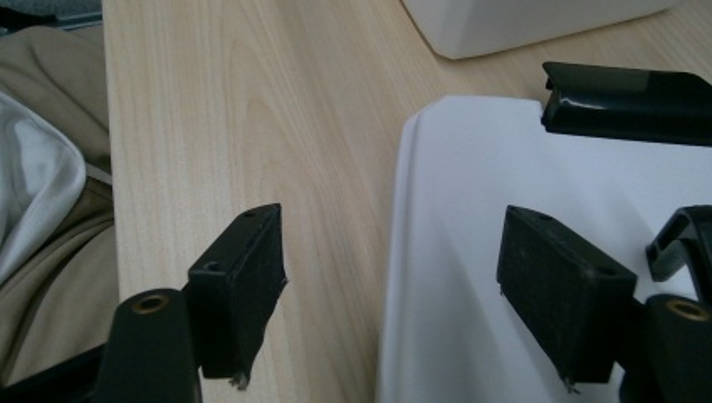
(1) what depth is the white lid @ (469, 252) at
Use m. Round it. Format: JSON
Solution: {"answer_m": 0.13}
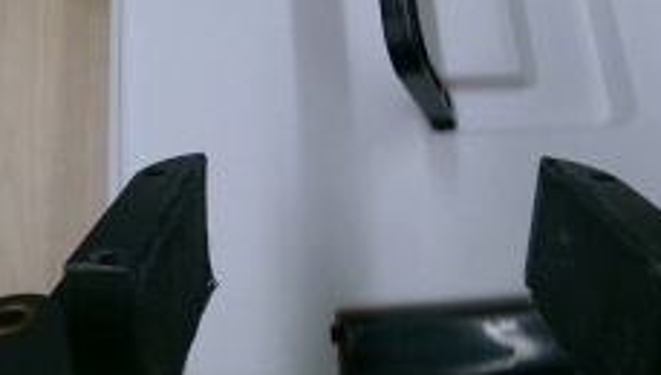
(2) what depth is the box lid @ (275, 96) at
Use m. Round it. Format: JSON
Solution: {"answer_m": 0.16}
